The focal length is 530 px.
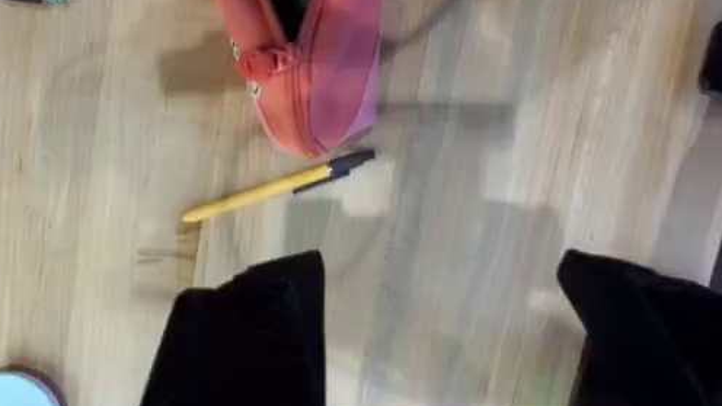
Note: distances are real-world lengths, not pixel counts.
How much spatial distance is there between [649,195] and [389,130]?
0.601ft

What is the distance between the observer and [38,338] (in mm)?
392

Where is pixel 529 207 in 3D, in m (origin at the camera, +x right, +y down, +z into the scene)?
(0.117, 0.003, 0.380)

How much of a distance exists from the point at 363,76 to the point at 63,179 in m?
0.24

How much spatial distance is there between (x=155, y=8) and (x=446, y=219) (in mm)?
257

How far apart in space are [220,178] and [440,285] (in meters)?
0.18

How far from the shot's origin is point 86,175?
0.38m

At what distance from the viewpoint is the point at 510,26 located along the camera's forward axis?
0.37 meters

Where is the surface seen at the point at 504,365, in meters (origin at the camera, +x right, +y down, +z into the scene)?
(0.103, 0.118, 0.387)

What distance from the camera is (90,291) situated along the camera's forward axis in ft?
1.28

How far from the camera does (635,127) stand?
376mm

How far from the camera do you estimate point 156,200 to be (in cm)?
38.5

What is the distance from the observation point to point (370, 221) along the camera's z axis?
0.38m

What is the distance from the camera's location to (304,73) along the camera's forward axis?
29.1 cm

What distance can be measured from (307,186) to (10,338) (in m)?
0.26

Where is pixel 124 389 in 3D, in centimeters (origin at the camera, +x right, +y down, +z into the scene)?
(-18.4, 14.5, 39.3)

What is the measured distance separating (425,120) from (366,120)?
4.5cm

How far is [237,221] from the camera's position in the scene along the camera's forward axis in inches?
15.14
